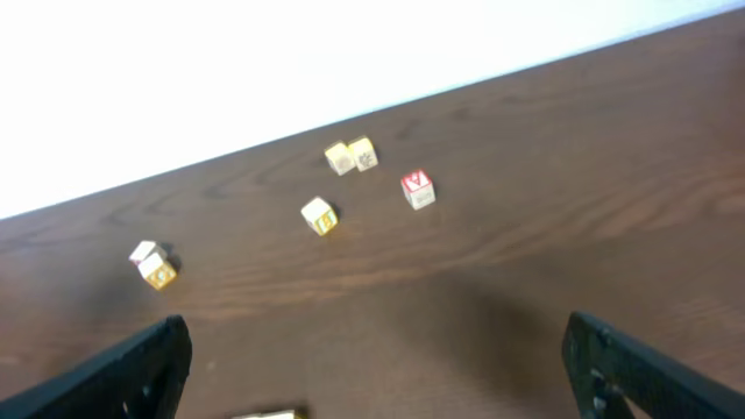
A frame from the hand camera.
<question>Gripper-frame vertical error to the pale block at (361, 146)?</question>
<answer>Down: 0.069 m.</answer>
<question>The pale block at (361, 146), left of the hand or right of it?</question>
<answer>Left.</answer>
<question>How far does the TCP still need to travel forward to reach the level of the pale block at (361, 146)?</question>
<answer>0.443 m.</answer>
